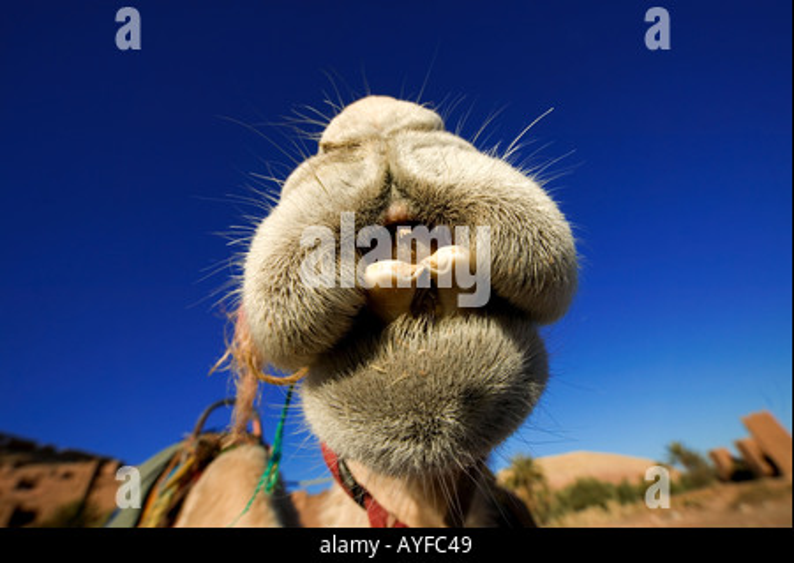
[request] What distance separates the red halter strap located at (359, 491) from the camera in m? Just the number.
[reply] 0.586
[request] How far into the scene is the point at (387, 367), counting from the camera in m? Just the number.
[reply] 0.376
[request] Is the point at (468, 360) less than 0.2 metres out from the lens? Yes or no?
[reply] No
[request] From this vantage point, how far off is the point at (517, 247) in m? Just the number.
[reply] 0.393
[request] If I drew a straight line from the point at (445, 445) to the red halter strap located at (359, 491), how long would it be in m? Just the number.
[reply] 0.255
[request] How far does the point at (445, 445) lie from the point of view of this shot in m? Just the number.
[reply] 0.373
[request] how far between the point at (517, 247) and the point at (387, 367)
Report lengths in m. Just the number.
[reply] 0.133
